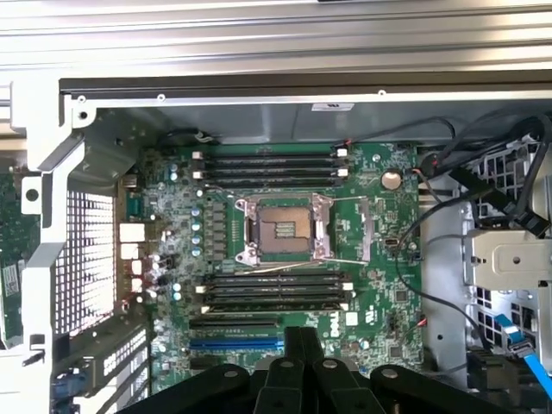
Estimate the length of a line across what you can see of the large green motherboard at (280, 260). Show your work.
Physical span ~ 25.4 cm
Opposite edges: (152, 270), (395, 252)
Span in the image = sqrt((395 - 152)**2 + (270 - 252)**2) = 244 px
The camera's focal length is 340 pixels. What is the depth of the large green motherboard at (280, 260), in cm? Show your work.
Distance from the camera = focal length * physical span / span in the image = 340 * 25.4 / 244 = 35.4 cm
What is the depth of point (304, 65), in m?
0.39
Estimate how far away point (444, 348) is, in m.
0.36
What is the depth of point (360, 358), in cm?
35.0
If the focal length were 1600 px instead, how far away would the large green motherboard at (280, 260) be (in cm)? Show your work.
Distance from the camera = focal length * physical span / span in the image = 1600 * 25.4 / 244 = 166.6 cm
